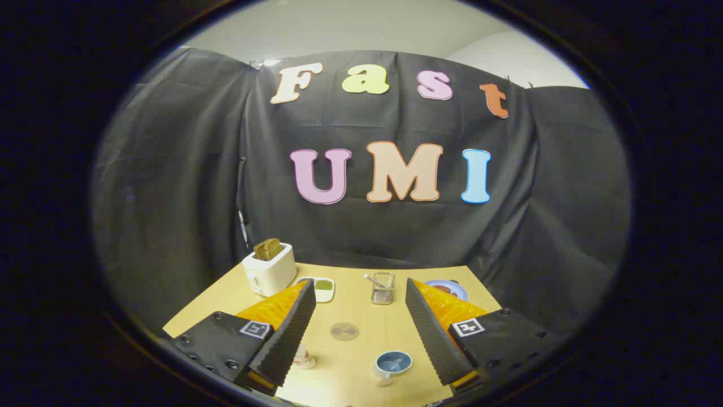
What's the 3D distance the plate at (460, 293) to the round grey coaster at (344, 330)?
1) 440 millimeters 2) 250 millimeters
=> 1) 440 millimeters
What's the 3D distance the white dish at (323, 289) to the spot at (280, 211)?
1) 496 millimeters 2) 867 millimeters
=> 1) 496 millimeters
What's the 3D distance the white toaster at (270, 270) to the spot at (493, 190)?
1) 473 millimeters 2) 1615 millimeters 3) 1073 millimeters 4) 713 millimeters
=> 3) 1073 millimeters
What's the 3D distance the spot at (292, 212) to the spot at (332, 106)?
1) 1057 millimeters 2) 619 millimeters
=> 2) 619 millimeters
What's the 3D distance the spot at (243, 194) to the spot at (385, 221)?
1) 766 millimeters 2) 366 millimeters 3) 1600 millimeters
=> 1) 766 millimeters
What's the range from the camera to the round grey coaster at (344, 330)?
1) 160 millimeters 2) 262 millimeters 3) 429 millimeters 4) 702 millimeters
=> 3) 429 millimeters
camera to the white toaster at (270, 270) distance pls
1) 290 millimeters 2) 868 millimeters 3) 502 millimeters
=> 3) 502 millimeters
From the viewpoint of this shot, is the white dish at (323, 289) under 1100 millimeters away?
1) No 2) Yes
=> 2) Yes
